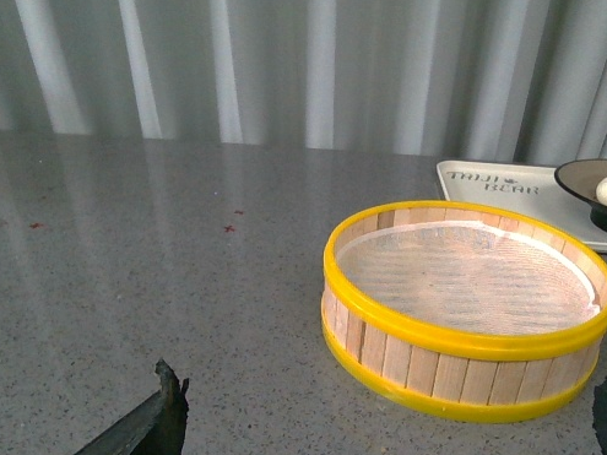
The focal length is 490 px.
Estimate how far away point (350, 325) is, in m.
0.330
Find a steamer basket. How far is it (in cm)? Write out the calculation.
Location: (446, 370)
Opposite edges: (325, 276), (599, 345)
Apparent size = √((599 − 325)² + (345 − 276)²) = 283 px
Physical size ≈ 18.7 cm
Distance = focal length × physical size ÷ apparent size = 490 × 18.7 ÷ 283 = 32.4 cm
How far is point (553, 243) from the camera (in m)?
0.425
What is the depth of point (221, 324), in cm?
39.4
